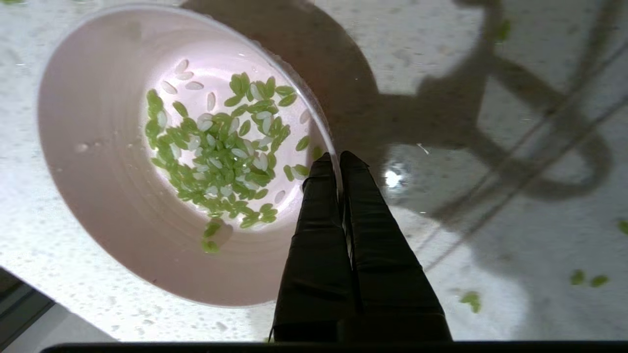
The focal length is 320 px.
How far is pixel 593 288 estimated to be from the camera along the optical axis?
15.1cm

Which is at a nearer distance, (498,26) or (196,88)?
(498,26)

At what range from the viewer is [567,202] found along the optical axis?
13.6 centimetres

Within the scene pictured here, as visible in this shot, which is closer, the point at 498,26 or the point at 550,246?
the point at 498,26

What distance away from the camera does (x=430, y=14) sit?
0.385 ft

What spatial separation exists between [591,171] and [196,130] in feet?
0.566

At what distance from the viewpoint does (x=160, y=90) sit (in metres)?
0.147

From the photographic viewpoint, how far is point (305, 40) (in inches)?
5.14

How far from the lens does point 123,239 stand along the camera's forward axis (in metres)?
0.152

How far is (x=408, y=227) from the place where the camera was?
15.7 cm

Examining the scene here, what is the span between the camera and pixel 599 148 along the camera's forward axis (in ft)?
0.409

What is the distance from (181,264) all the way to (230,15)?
118 mm

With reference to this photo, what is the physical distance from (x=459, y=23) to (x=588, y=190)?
89 millimetres

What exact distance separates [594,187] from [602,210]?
0.47 inches

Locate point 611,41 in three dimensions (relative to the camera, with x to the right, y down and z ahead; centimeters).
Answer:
(10.5, -4.9, 11.2)

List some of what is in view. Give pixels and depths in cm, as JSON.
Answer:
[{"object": "speckled white stone counter", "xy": [490, 122], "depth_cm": 13.0}]

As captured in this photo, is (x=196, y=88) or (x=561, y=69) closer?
(x=561, y=69)

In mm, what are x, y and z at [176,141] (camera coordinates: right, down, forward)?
(-67, -18, 156)
